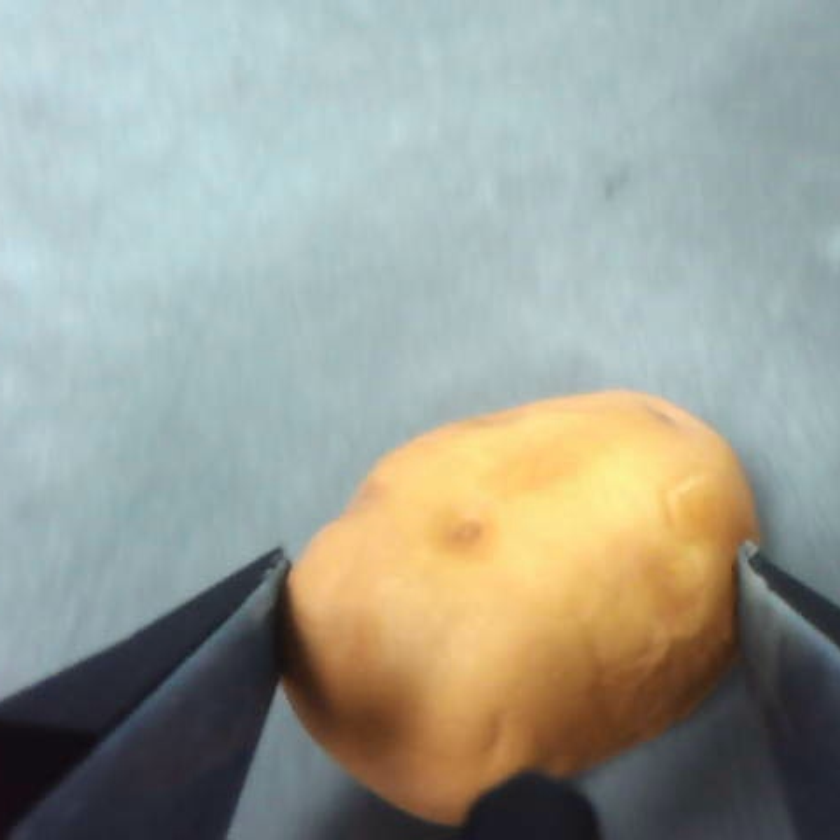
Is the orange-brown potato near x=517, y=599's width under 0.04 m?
No
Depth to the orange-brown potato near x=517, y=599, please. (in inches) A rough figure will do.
4 in
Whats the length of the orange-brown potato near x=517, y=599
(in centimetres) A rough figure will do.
8 cm
